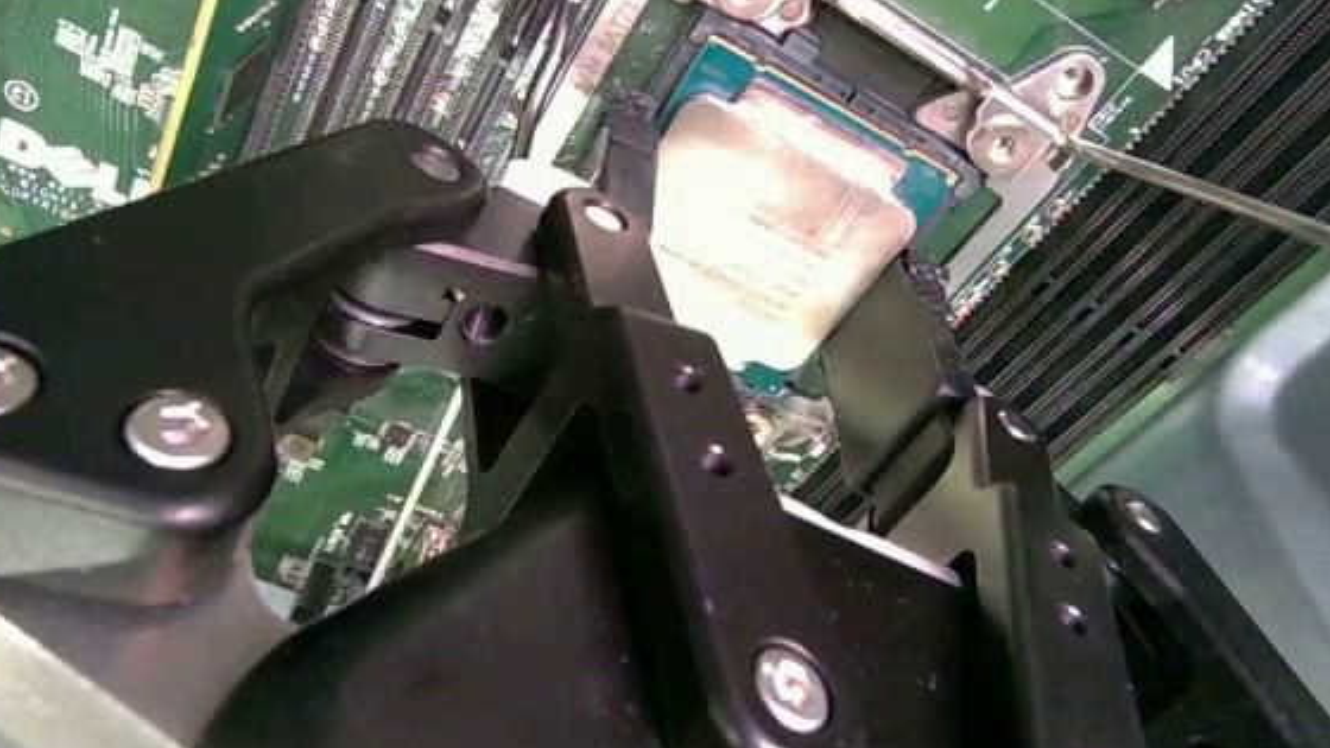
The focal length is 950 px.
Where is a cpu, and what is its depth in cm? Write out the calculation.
Location: (775, 205)
Endpoints: (665, 115), (868, 286)
Apparent span = sqrt((868 - 665)^2 + (286 - 115)^2) = 265 px
Physical span: about 4.3 cm
Distance from the camera = focal length * physical span / apparent span = 950 * 4.3 / 265 = 15.4 cm
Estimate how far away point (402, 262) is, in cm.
9.7
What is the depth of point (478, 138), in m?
0.147
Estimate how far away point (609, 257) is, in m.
0.102
